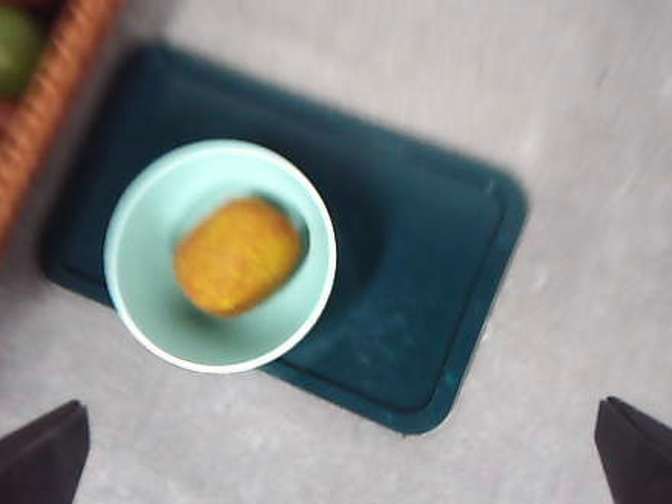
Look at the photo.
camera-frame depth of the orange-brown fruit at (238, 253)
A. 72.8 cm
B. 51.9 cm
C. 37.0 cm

C

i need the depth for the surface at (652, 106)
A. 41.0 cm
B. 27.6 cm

A

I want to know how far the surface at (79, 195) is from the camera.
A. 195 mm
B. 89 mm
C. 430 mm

C

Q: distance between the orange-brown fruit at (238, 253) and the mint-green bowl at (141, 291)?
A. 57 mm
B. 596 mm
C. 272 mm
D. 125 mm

A

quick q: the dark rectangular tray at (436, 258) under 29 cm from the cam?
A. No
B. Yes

A

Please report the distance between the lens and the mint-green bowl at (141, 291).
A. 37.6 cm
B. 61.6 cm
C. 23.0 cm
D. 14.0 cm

A

